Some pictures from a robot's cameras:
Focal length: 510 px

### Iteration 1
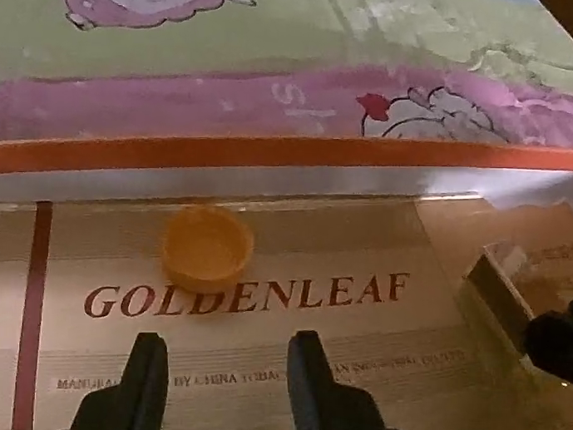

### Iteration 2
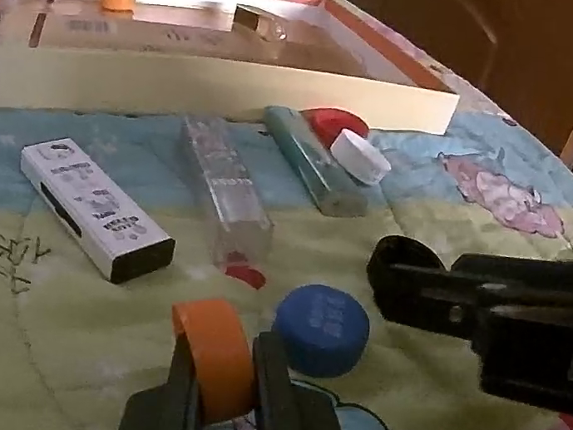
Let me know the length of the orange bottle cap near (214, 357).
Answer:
2.7 cm
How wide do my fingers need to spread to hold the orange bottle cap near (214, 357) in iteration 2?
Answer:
1.3 cm

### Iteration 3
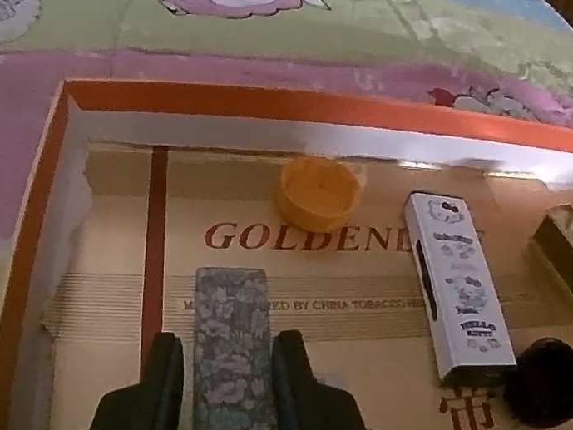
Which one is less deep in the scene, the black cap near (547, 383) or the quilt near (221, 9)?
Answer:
the black cap
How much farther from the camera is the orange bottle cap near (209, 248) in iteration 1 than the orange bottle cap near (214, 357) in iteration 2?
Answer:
6.6 cm
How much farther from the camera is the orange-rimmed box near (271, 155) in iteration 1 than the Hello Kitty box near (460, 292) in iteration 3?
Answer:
2.3 cm
